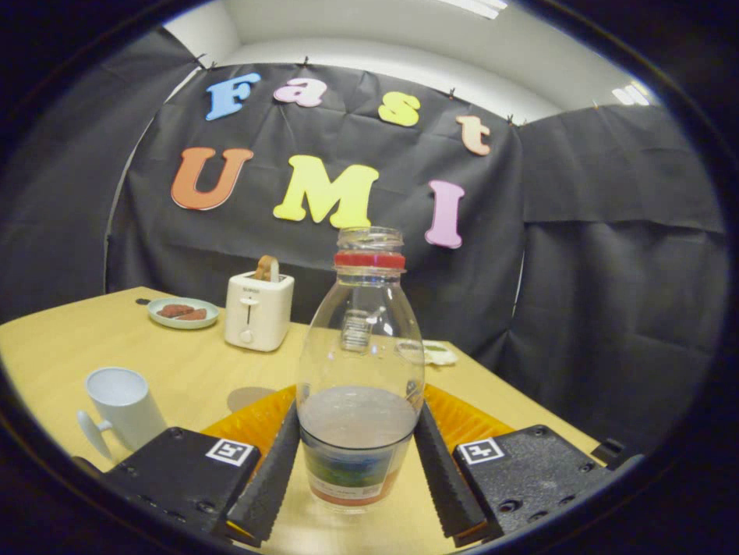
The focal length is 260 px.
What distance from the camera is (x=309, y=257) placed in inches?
33.62

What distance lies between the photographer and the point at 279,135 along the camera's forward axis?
32.51 inches

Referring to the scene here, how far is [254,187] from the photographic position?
2.677 ft

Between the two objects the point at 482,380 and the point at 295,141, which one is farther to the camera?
the point at 295,141

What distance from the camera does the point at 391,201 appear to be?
2.984 feet

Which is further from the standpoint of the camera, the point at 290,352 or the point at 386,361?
the point at 290,352

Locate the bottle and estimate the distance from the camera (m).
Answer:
(358, 361), 0.095 m

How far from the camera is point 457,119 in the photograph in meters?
0.969

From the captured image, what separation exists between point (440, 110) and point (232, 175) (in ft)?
3.290

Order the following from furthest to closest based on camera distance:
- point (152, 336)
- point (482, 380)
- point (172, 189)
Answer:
point (172, 189) → point (482, 380) → point (152, 336)

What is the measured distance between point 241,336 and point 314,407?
0.451 meters

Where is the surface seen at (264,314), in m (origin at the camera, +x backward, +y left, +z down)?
(-0.489, 0.215, 0.087)

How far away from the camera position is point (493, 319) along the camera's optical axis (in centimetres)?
99.8

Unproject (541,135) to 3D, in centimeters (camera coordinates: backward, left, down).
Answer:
(-89.3, -90.9, -85.6)

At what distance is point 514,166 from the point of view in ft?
3.319

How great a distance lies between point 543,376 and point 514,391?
0.512m

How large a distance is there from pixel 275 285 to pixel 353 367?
18.07 inches

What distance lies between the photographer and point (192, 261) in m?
0.774
